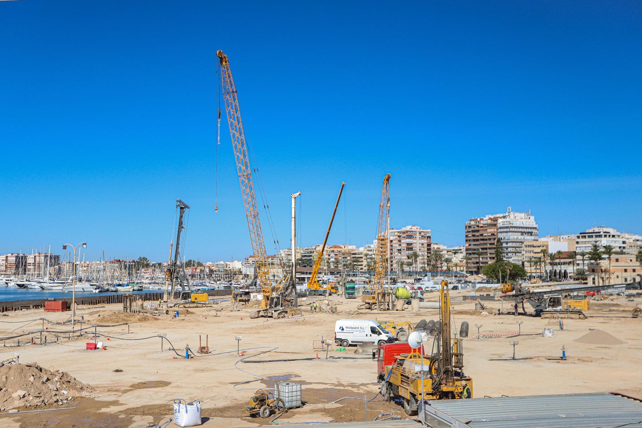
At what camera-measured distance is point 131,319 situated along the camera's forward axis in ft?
197

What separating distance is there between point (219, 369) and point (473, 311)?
50060mm

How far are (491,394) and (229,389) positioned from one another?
1191 cm

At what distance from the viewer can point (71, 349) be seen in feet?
123

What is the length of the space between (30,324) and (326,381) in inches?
1820

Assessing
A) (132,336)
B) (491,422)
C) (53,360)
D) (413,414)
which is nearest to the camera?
(491,422)

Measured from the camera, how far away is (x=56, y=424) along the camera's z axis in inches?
734

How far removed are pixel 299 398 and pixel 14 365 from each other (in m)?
12.2

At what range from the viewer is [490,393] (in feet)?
76.1

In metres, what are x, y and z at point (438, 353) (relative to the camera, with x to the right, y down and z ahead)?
(4.07, 4.85, 17.97)

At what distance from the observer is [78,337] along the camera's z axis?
1709 inches

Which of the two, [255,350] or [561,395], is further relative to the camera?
[255,350]

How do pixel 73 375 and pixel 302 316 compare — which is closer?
pixel 73 375

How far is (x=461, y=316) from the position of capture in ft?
219

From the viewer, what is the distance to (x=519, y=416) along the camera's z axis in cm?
1155

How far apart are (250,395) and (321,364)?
9022 millimetres

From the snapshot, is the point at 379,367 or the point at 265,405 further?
the point at 379,367

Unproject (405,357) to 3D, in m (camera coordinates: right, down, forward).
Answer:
(3.39, 5.74, 20.67)

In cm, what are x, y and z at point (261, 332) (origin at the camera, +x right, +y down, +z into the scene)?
(-606, 1196, 5241)

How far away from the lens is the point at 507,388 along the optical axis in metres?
24.2

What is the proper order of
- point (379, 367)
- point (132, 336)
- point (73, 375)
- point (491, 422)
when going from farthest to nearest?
point (132, 336) → point (73, 375) → point (379, 367) → point (491, 422)

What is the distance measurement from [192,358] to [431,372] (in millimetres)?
20245

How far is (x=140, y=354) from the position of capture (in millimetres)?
35656
